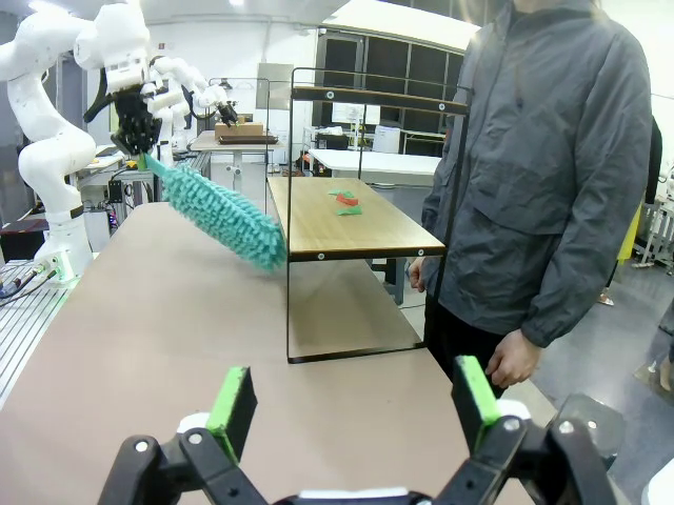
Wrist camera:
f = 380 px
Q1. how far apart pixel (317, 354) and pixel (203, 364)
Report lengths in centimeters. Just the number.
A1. 15.6

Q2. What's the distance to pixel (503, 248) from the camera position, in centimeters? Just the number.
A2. 57.0

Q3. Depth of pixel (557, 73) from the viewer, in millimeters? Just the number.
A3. 448

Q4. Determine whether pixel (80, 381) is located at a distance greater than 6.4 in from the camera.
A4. yes

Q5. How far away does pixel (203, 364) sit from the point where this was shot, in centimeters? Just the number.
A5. 47.5

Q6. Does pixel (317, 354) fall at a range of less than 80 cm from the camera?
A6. yes

